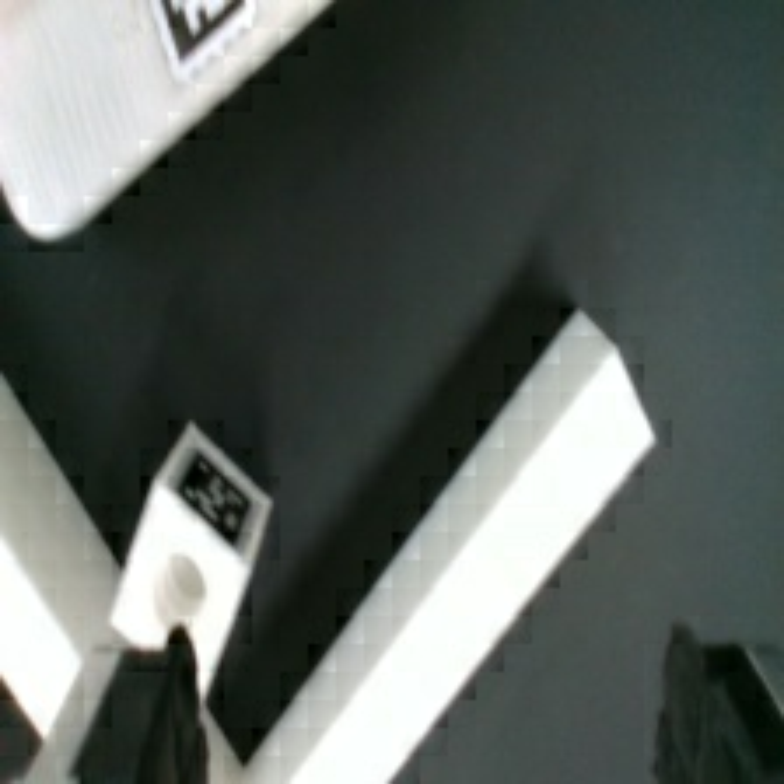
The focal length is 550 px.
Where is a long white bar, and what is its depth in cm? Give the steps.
Position in the image: (558, 449)
Edges: (408, 542), (514, 622)
Size in the image = √((514 − 408)² + (622 − 542)²) = 133 px
Physical size ≈ 4.0 cm
Depth = focal length × physical size ÷ size in the image = 550 × 4.0 ÷ 133 = 16.5 cm
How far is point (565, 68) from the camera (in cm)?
17.1
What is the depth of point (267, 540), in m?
0.191
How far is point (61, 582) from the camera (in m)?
0.168
